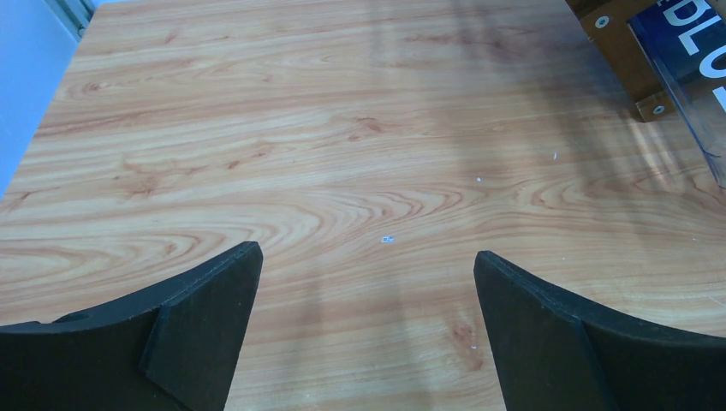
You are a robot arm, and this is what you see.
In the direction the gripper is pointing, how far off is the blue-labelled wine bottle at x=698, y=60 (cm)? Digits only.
12.1

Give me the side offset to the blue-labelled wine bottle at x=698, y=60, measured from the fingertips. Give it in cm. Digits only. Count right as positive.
18.6

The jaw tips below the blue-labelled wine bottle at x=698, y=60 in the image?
yes

